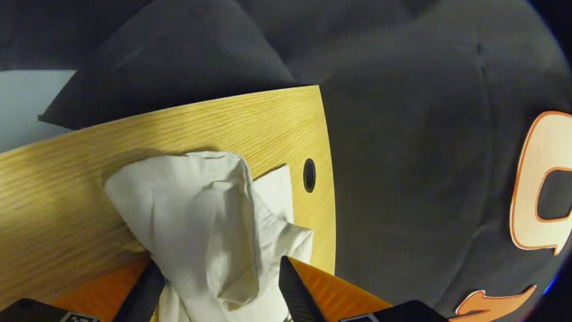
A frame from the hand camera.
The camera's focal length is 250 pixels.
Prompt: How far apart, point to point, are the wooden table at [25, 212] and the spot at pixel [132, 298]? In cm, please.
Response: 6.7

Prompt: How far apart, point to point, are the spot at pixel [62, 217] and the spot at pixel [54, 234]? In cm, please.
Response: 1.1

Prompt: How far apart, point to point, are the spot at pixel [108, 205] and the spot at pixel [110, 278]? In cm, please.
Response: 4.5

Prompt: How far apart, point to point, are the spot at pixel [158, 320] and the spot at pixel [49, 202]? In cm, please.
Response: 11.0

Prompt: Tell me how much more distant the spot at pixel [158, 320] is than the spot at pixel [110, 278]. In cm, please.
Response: 2.2

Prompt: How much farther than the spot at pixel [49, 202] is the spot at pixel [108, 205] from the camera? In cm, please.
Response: 3.0

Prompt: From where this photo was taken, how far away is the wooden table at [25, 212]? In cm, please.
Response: 5.6

